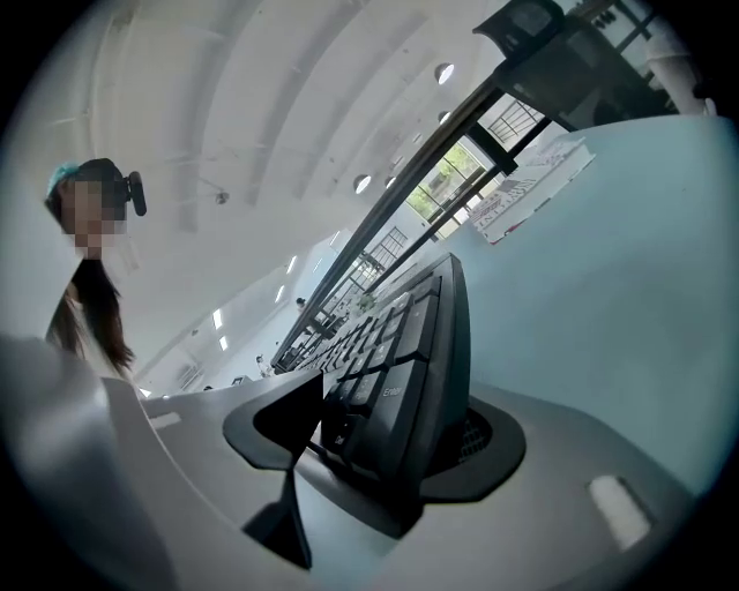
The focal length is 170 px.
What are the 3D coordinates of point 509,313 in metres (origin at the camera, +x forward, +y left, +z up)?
(0.153, -0.144, -0.026)

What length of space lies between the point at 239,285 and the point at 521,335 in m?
3.44

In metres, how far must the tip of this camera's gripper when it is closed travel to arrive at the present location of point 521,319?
0.15

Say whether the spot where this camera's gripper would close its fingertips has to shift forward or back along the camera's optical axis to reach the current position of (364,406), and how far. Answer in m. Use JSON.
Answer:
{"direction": "back", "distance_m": 0.026}

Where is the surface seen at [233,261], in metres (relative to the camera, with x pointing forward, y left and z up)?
(2.527, 2.353, 0.459)

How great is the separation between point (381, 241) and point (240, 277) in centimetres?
401.2

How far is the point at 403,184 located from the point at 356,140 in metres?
4.21

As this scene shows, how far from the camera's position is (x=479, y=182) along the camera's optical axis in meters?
0.49

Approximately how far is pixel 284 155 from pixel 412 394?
374.6 centimetres

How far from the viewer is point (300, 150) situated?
8.706ft

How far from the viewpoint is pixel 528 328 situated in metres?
0.12

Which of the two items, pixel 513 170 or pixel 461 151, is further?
pixel 461 151

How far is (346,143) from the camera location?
3.28 meters

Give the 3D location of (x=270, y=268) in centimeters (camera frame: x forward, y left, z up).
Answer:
(318.9, 199.8, 39.5)

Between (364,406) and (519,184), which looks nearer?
(364,406)

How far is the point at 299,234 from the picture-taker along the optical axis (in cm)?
372.3

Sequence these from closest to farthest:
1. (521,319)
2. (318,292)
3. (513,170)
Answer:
1. (521,319)
2. (513,170)
3. (318,292)

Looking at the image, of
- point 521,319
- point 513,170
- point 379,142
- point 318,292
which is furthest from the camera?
point 379,142

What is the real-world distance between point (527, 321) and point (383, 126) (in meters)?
5.26

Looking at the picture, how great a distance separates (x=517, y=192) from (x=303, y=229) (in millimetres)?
4177

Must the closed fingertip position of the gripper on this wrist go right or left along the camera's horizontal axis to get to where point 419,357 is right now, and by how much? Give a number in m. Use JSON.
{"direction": "right", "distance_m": 0.032}

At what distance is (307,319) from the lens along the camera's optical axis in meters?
1.21

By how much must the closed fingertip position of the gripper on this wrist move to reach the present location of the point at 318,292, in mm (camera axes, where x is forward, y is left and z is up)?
(902, 307, 27)

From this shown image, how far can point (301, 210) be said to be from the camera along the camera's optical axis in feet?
11.94

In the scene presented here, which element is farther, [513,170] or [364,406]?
[513,170]

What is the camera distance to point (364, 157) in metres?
4.01

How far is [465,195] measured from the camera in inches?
20.86
